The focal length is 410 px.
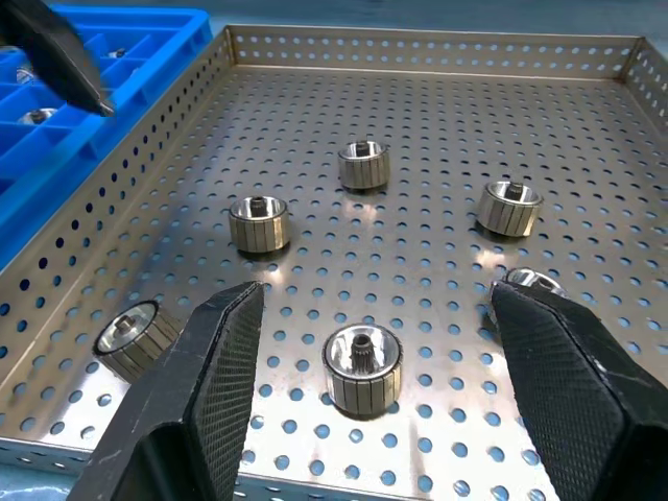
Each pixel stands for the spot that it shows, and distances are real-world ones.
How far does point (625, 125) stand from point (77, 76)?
40.5cm

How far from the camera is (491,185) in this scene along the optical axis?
0.26 m

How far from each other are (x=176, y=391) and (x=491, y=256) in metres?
0.23

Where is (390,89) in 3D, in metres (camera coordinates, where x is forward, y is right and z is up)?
(0.398, 0.059, 0.158)

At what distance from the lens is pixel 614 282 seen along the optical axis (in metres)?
0.24

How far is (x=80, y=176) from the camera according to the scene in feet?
0.83

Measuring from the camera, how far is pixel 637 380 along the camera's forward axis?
0.204 feet

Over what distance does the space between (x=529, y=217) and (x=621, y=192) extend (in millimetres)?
101

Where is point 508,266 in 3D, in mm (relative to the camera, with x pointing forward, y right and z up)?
(247, 108, -9)

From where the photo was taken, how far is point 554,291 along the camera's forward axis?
201 millimetres

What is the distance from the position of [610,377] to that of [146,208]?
28.9 centimetres

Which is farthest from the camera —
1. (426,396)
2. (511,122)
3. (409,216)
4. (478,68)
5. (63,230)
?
(478,68)

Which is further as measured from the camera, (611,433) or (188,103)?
(188,103)

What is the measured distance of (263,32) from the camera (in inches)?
16.41

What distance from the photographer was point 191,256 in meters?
0.26

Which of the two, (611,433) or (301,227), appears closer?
(611,433)

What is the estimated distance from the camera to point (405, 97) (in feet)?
1.27

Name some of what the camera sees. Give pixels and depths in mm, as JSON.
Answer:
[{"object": "roller", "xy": [361, 366], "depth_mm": 181}]
